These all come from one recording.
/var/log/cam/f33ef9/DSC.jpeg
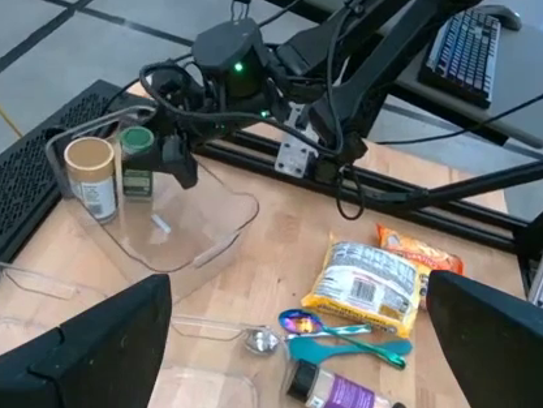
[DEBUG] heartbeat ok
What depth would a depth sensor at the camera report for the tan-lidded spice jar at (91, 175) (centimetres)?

50.5 centimetres

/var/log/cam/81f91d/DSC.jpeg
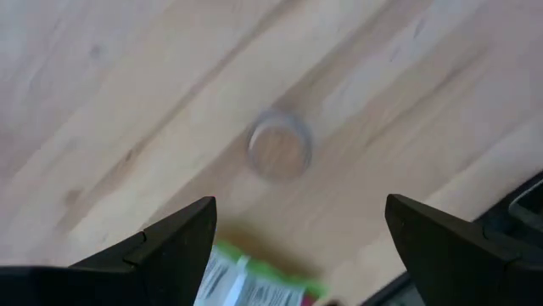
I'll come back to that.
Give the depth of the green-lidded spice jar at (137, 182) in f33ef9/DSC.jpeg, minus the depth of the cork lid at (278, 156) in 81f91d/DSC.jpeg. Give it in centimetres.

37.9 centimetres

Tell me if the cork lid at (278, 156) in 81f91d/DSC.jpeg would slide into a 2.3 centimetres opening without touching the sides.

No

